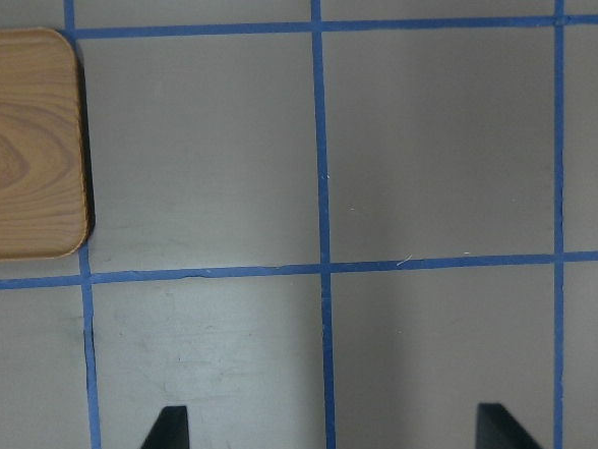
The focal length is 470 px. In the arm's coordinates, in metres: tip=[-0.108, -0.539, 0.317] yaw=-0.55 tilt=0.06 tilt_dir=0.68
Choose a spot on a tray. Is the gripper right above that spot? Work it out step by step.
Tray: at (15, 143)
Where the gripper would land: (298, 286)
Error right in the image ~ -0.278 m
Error up in the image ~ 0.146 m
Image right, in the arm's axes = (cos(yaw), sin(yaw)) = (cos(-0.55), sin(-0.55)) = (0.853, -0.523)
Image up, in the arm's axes = (-sin(yaw), cos(yaw)) = (0.523, 0.853)
Move = error right * image right + error up * image up = -0.278 * (0.853, -0.523) + 0.146 * (0.523, 0.853) = (-0.161, 0.270) m
Target = tip + move = (-0.108, -0.539) + (-0.161, 0.270) = (-0.269, -0.269) m
Distance to move = sqrt((-0.161)**2 + 0.270**2) = 0.314 m
Lined up (within 0.02 m)? 0.314 >= 0.02, so no
